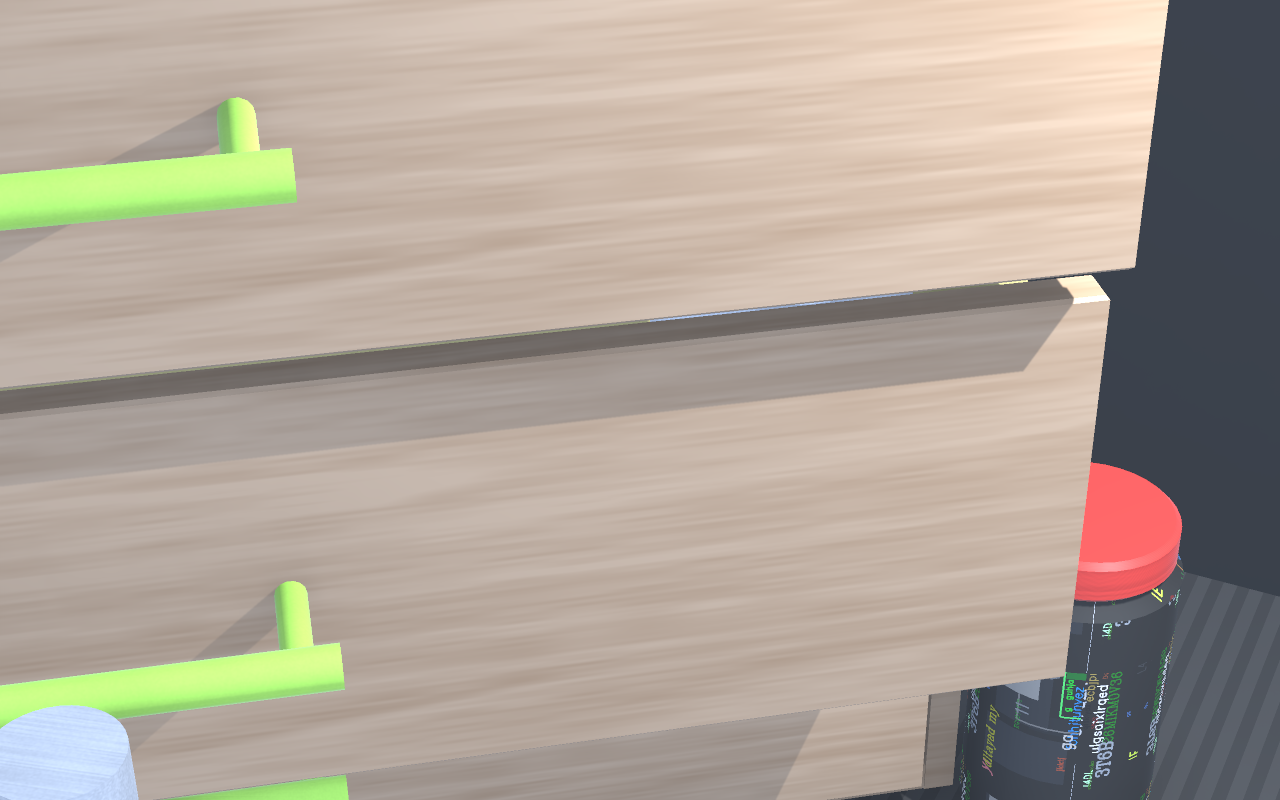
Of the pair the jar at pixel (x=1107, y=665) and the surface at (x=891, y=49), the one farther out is the jar at pixel (x=1107, y=665).
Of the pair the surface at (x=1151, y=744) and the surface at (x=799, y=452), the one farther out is the surface at (x=1151, y=744).
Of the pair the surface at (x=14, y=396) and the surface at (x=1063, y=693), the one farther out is the surface at (x=1063, y=693).
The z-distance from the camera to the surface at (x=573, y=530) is 55.6 cm.
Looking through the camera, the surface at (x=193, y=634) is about 55.1 cm away.
